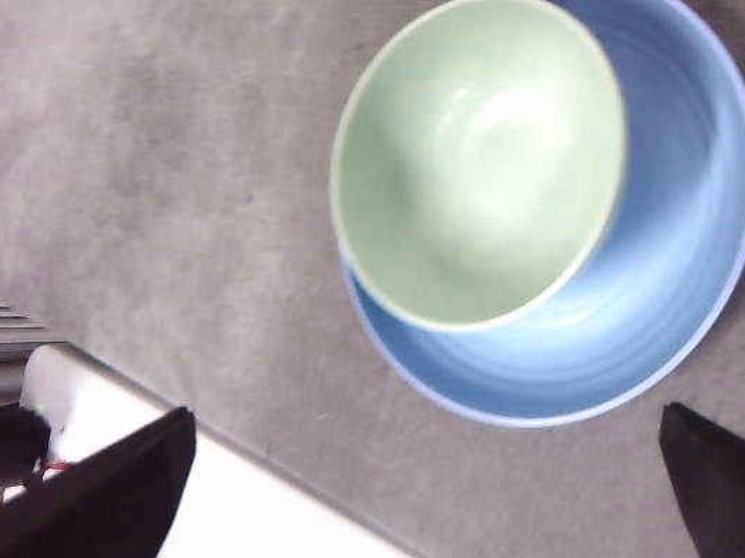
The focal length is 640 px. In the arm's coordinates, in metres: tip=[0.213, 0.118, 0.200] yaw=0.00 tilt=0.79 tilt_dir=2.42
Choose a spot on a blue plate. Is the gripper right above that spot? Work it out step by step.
Blue plate: pixel (627, 319)
Going straight down, the gripper lands at: (689, 388)
Offset right in the picture ≈ -0.022 m
Offset up in the picture ≈ 0.028 m
Picture right, in the arm's axes = (cos(yaw), sin(yaw)) = (cos(0.00), sin(0.00)) = (1.000, 0.000)
Picture up, in the arm's axes = (-sin(yaw), cos(yaw)) = (0.000, 1.000)
Move = offset right × picture right + offset up × picture up = -0.022 × (1.000, 0.000) + 0.028 × (0.000, 1.000) = (-0.022, 0.028) m
New position = tip + move = (0.213, 0.118) + (-0.022, 0.028) = (0.191, 0.146) m
Length of the move = √((-0.022)² + 0.028²) = 0.036 m
Lined up (within 0.02 m)? 0.036 ≥ 0.02, so no
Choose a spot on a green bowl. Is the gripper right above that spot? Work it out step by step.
Green bowl: pixel (479, 153)
Going straight down, the gripper lands at: (689, 388)
Offset right in the picture ≈ -0.092 m
Offset up in the picture ≈ 0.111 m
Picture right, in the arm's axes = (cos(yaw), sin(yaw)) = (cos(0.00), sin(0.00)) = (1.000, 0.000)
Picture up, in the arm's axes = (-sin(yaw), cos(yaw)) = (0.000, 1.000)
Move = offset right × picture right + offset up × picture up = -0.092 × (1.000, 0.000) + 0.111 × (0.000, 1.000) = (-0.092, 0.111) m
New position = tip + move = (0.213, 0.118) + (-0.092, 0.111) = (0.121, 0.229) m
Length of the move = √((-0.092)² + 0.111²) = 0.144 m
Lined up (within 0.02 m)? 0.144 ≥ 0.02, so no
